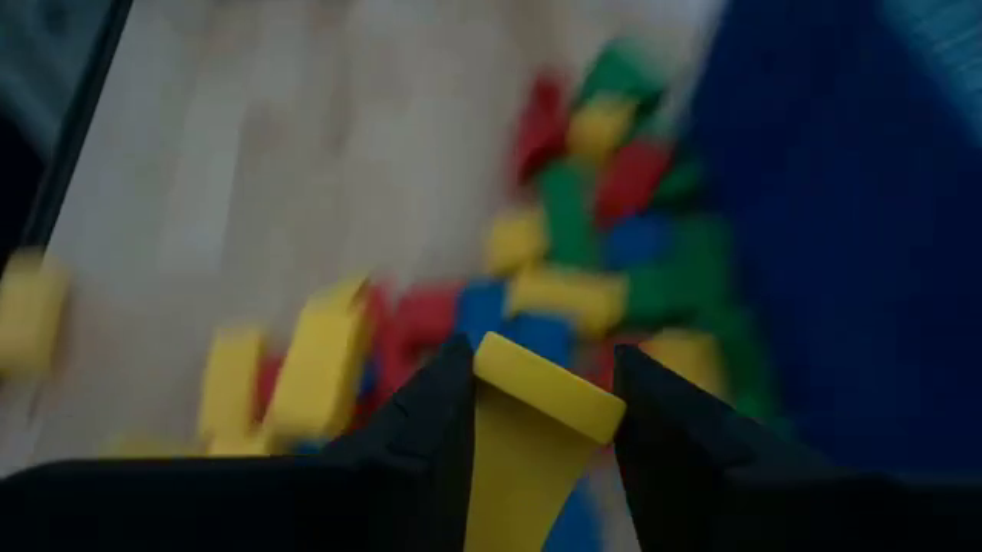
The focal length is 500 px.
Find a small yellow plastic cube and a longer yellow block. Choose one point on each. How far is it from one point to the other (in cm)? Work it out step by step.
Small yellow plastic cube: at (602, 120), depth: about 34.2 cm
Longer yellow block: at (36, 278), depth: about 29.6 cm
Offset in the image plane: about 36.6 cm
Depth offset = 34.2 - 29.6 = 4.6 cm
Straight-line distance = sqrt(offset in the image plane^2 + depth offset^2) = sqrt(36.6^2 + 4.6^2) = 36.9 cm
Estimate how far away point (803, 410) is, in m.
0.233
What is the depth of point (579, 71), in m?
0.417
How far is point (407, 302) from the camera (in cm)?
28.3
